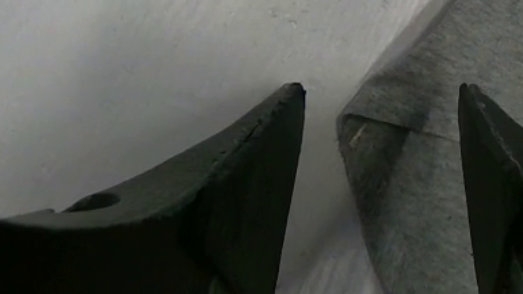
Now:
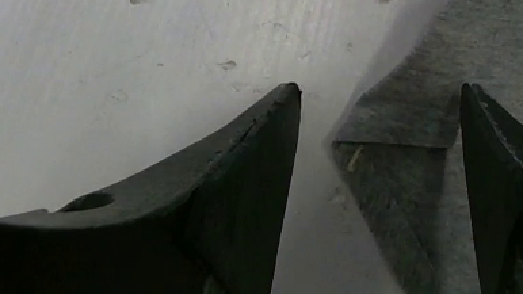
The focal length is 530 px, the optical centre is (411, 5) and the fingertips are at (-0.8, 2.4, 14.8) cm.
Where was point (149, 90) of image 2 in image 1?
out of view
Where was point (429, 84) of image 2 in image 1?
[438, 69]
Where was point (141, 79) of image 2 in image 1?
out of view
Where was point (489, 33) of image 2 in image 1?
[493, 37]
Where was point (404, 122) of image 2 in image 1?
[409, 106]
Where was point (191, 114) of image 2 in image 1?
[227, 28]
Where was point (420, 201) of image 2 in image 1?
[406, 186]
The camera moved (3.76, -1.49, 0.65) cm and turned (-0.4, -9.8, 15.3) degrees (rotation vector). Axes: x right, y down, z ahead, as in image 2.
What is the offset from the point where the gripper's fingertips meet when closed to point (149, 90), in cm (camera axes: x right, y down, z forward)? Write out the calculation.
Same point in image 1: out of view, so can't triangulate
Depth by eye: about 14.2 cm
Right of the camera = (x - centre x) * depth / focal length = (149 - 411) * 14.2 / 530 = -7.0 cm
Down from the camera = (y - centre y) * depth / focal length = (90 - 5) * 14.2 / 530 = 2.3 cm
Offset = (right, down, depth) - fingertips = (-7.0, 2.3, 14.2) - (-0.8, 2.4, 14.8) = (-6.2, -0.1, -0.6) cm
Is that point where the fingertips would close? no
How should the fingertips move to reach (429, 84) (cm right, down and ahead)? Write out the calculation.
Same point in image 1: (438, 69)
Lens distortion: small
Without the rotation = (438, 69) rotated by (0.4, 9.8, -15.3) degrees = (546, 45)
Shift in x = 546 - 429 = 117 px
Pixels from centre = 546 - 411 = 135 px
Depth = (focal length * move right - pixels from centre * move ahead) / shift = (530 * 3.76 - 135 * 0.65) / 117 = (1992.8 - 87.75) / 117 = 1905.05 / 117 = 16.3 cm
Right of the camera = (x - centre x) * depth / focal length = (429 - 411) * 16.3 / 530 = 0.6 cm
Down from the camera = (y - centre y) * depth / focal length = (84 - 5) * 16.3 / 530 = 2.4 cm
Offset = (right, down, depth) - fingertips = (0.6, 2.4, 16.3) - (-0.8, 2.4, 14.8) = (1.4, 0.0, 1.5) cm
Is that point where the fingertips would close? maybe
